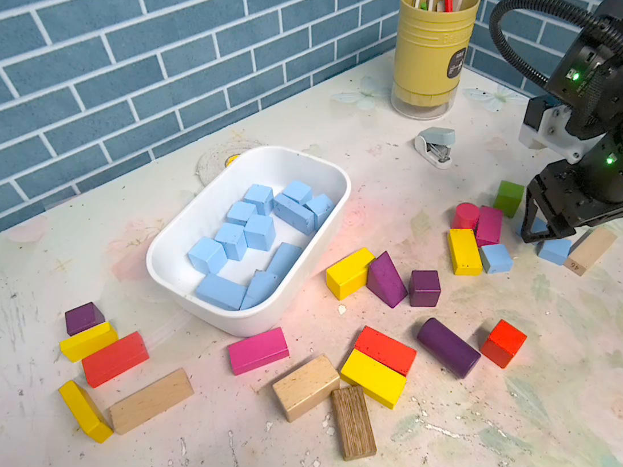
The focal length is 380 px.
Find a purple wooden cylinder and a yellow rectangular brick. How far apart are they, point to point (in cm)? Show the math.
Purple wooden cylinder: at (457, 355), depth ≈ 37.4 cm
Yellow rectangular brick: at (381, 382), depth ≈ 37.1 cm
Gap across the image ≈ 7.8 cm
Depth gap = 37.4 − 37.1 = 0.3 cm
Straight-line distance = √(gap across the image² + depth gap²) = √(7.8² + 0.3²) = 7.8 cm
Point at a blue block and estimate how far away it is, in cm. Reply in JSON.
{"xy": [206, 255], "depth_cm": 44.7}
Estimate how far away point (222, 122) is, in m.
0.687
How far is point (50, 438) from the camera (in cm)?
36.5
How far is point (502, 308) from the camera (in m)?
0.432
